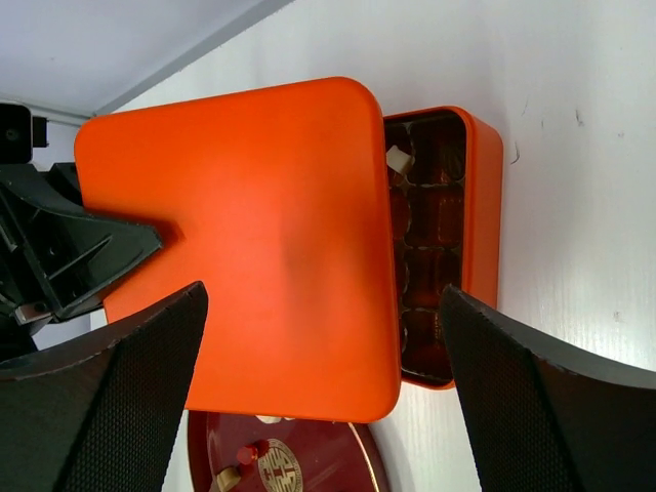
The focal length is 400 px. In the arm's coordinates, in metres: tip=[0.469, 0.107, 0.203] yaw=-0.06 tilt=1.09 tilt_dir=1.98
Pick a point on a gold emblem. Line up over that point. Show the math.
Gold emblem: pixel (279, 465)
Where the gripper would land: (476, 280)
Offset right in the picture ≈ -0.229 m
Offset up in the picture ≈ -0.211 m
Picture right, in the arm's axes = (cos(yaw), sin(yaw)) = (cos(-0.06), sin(-0.06)) = (0.998, -0.060)
Picture up, in the arm's axes = (-sin(yaw), cos(yaw)) = (0.060, 0.998)
Move = offset right × picture right + offset up × picture up = -0.229 × (0.998, -0.060) + (-0.211) × (0.060, 0.998) = (-0.241, -0.197) m
New position = tip + move = (0.469, 0.107) + (-0.241, -0.197) = (0.228, -0.090) m
Length of the move = √((-0.241)² + (-0.197)²) = 0.311 m
Already lined up (within 0.02 m)? 0.311 ≥ 0.02, so no
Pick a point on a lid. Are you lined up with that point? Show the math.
Lid: pixel (260, 185)
Where the gripper would land: (476, 280)
Offset right in the picture ≈ -0.058 m
Offset up in the picture ≈ 0.051 m
Picture right, in the arm's axes = (cos(yaw), sin(yaw)) = (cos(-0.06), sin(-0.06)) = (0.998, -0.060)
Picture up, in the arm's axes = (-sin(yaw), cos(yaw)) = (0.060, 0.998)
Move = offset right × picture right + offset up × picture up = -0.058 × (0.998, -0.060) + 0.051 × (0.060, 0.998) = (-0.055, 0.054) m
New position = tip + move = (0.469, 0.107) + (-0.055, 0.054) = (0.414, 0.161) m
Length of the move = √((-0.055)² + 0.054²) = 0.077 m
Lined up (within 0.02 m)? 0.077 ≥ 0.02, so no
